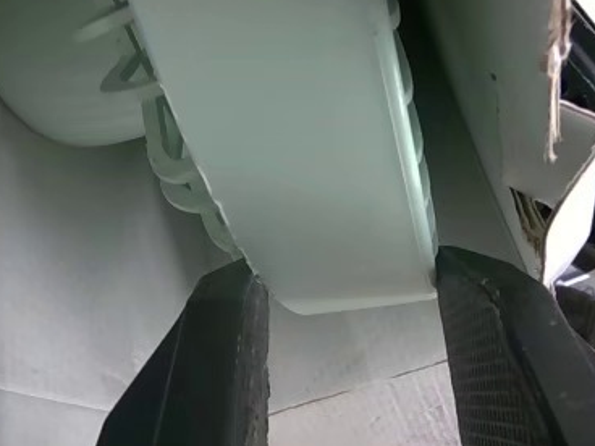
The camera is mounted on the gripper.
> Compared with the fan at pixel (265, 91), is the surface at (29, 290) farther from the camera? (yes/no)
yes
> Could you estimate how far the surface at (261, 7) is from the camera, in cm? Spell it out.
seven centimetres
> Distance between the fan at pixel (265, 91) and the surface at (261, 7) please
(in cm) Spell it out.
one centimetre
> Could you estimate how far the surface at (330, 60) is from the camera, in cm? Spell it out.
seven centimetres
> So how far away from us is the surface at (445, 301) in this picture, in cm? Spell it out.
nine centimetres
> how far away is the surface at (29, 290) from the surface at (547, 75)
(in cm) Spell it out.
nine centimetres
